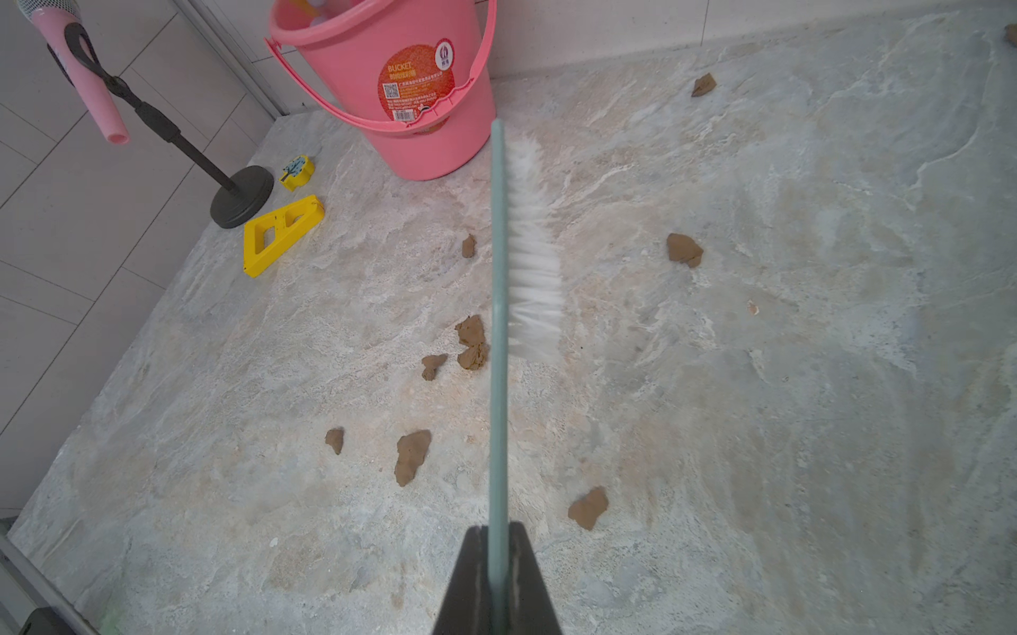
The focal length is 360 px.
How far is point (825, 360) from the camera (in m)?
0.245
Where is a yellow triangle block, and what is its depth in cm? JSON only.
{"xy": [252, 257], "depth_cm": 50.1}
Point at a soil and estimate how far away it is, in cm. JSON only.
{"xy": [411, 455], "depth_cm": 30.4}
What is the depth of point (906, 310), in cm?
24.2
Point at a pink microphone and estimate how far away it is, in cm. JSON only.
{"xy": [92, 92], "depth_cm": 40.7}
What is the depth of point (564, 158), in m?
0.404
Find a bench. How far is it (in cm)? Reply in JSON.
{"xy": [769, 385], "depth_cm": 25.0}
